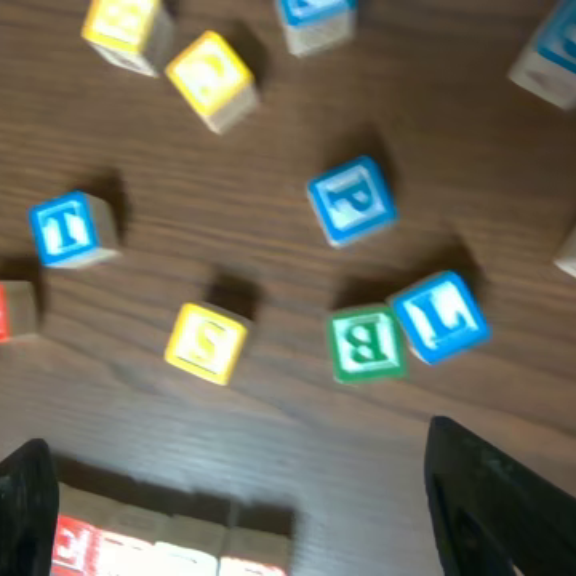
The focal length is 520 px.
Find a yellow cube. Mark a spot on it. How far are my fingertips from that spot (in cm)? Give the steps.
Where the fingertips would meet: at (224, 476), depth ~ 9.5 cm
Yellow cube: at (210, 330), depth ~ 24.0 cm
Ahead = object depth - fingertip depth = 24.0 - 9.5 = 14.5 cm
Right of the fingertips ~ -0.7 cm
Down from the fingertips ~ -1.4 cm
Distance = sqrt(ahead**2 + right**2 + down**2) = sqrt(14.5**2 + (-0.7)**2 + (-1.4)**2) = 14.6 cm
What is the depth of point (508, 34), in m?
0.244
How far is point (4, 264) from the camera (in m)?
0.294
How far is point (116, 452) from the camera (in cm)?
28.0
